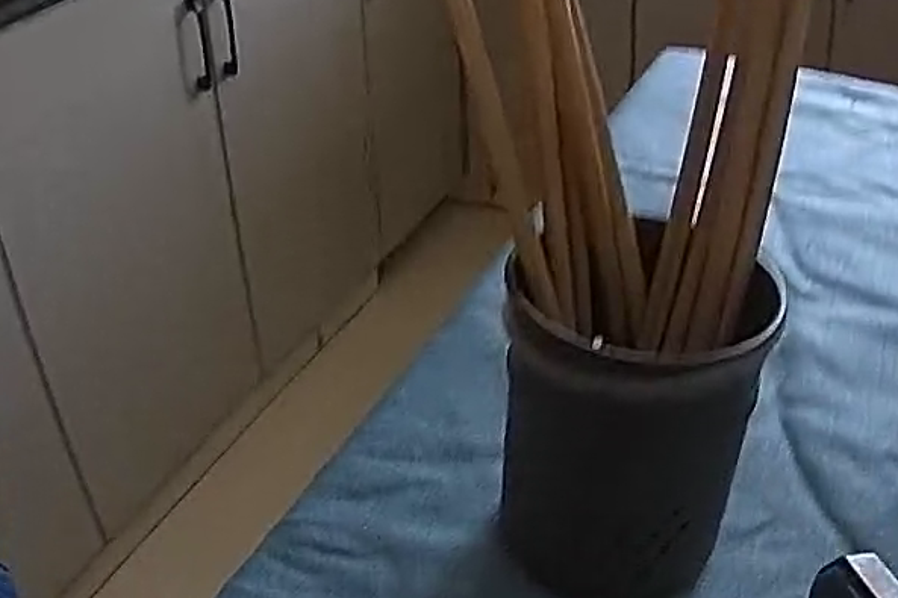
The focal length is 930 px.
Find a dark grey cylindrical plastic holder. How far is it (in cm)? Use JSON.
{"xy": [621, 442], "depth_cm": 24.4}
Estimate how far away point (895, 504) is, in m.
0.309
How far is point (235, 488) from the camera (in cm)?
132.8
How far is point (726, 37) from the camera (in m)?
0.271
